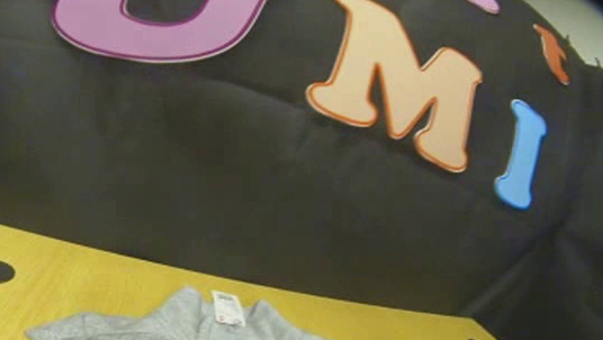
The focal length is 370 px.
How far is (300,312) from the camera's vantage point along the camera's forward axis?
0.524 m

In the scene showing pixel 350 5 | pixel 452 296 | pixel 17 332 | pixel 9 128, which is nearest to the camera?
pixel 17 332

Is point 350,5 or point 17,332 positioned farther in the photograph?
point 350,5

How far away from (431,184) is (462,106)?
0.183 meters

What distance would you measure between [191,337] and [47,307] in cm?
16.4

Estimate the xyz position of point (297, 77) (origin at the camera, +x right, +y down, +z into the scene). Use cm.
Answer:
(0.3, -15.6, 52.5)

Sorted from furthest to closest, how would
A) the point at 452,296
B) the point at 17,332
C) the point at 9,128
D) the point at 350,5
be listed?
the point at 452,296 → the point at 350,5 → the point at 9,128 → the point at 17,332

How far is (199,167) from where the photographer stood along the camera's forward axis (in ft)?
1.663

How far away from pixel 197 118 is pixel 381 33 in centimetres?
34.8

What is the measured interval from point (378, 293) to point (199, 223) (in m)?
0.384

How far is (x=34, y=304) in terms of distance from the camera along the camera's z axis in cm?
27.1

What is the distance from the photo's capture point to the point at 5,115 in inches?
14.54

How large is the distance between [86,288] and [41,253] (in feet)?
0.323

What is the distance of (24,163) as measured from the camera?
398mm

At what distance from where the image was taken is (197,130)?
0.497m

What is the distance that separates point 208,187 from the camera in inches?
20.29

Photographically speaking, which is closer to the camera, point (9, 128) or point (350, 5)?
point (9, 128)

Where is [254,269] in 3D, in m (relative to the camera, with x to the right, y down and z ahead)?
(-0.072, 0.182, 0.561)

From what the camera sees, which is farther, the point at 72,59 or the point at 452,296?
the point at 452,296

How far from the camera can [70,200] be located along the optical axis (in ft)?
1.442

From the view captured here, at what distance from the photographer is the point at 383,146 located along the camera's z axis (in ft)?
1.972

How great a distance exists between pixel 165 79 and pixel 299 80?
192 mm

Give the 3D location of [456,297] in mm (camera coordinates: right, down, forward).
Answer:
(391, 302, 754)
